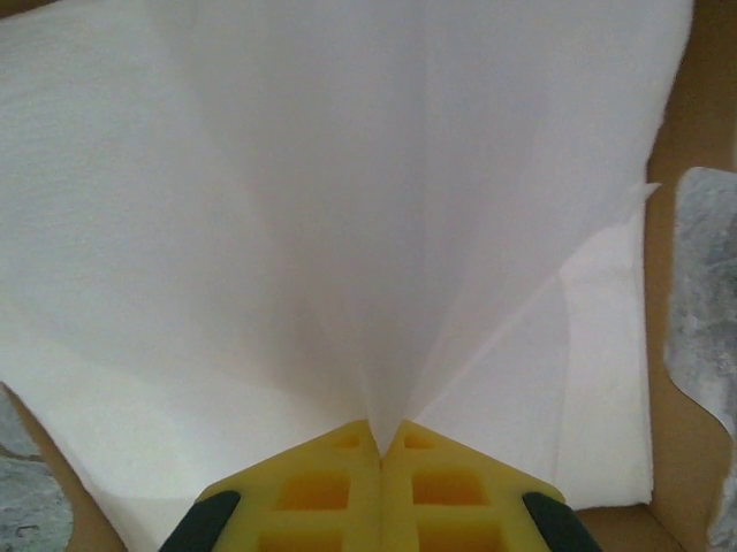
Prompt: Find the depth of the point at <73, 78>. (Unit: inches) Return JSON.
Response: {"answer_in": 4.1}

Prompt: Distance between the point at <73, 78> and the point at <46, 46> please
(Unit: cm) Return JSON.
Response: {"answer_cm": 0.8}

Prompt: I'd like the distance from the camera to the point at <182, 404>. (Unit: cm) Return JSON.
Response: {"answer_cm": 14.0}

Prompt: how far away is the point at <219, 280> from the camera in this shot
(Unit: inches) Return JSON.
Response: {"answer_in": 5.1}

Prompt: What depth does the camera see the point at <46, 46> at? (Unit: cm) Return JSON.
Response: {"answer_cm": 10.1}

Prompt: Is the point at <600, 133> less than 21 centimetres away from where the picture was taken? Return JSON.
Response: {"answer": true}

